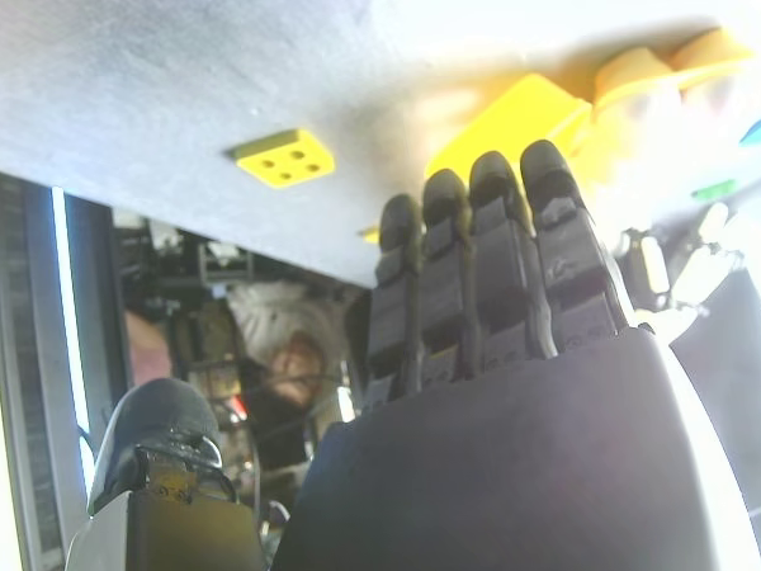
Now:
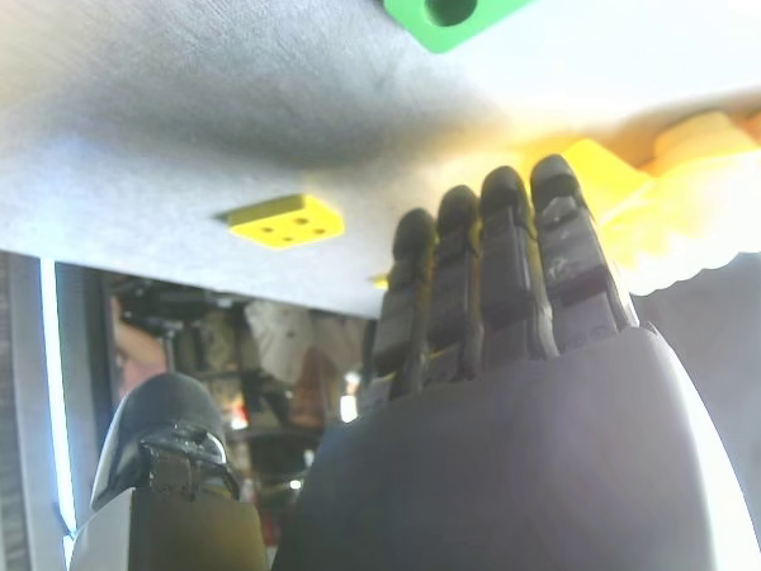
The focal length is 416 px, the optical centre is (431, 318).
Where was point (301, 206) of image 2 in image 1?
[297, 139]
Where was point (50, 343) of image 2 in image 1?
[66, 300]
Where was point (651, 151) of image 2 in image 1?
[592, 86]
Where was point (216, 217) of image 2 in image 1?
[225, 153]
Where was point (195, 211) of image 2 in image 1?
[208, 145]
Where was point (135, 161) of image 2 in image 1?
[163, 91]
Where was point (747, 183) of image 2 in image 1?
[668, 105]
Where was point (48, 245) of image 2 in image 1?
[81, 181]
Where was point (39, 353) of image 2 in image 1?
[57, 309]
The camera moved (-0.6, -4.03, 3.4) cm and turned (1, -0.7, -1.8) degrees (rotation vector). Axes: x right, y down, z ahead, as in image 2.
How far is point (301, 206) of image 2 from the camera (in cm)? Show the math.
Same point in image 1: (297, 139)
Lens distortion: small
With the camera's turn undone = (297, 139) rotated by (-1, 0.7, 1.8) degrees = (309, 144)
Parallax in y = 144 − 206 = -62 px
Pixels from centre = 144 − 318 = -174 px
Depth = (focal length × move down − pixels from centre × move ahead) ÷ parallax = (416 × (-4.03) − (-174) × 3.4) ÷ (-62) = (-1676.48 − (-591.6)) ÷ (-62) = -1084.88 ÷ (-62) = 17.5 cm
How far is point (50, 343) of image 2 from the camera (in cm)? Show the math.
Same point in image 1: (66, 300)
Lens distortion: small
With the camera's turn undone = (66, 300) rotated by (-1, 0.7, 1.8) degrees = (76, 296)
Parallax in y = 296 − 343 = -47 px
Pixels from centre = 296 − 318 = -22 px
Depth = (focal length × move down − pixels from centre × move ahead) ÷ parallax = (416 × (-4.03) − (-22) × 3.4) ÷ (-47) = (-1676.48 − (-74.8)) ÷ (-47) = -1601.68 ÷ (-47) = 34.1 cm
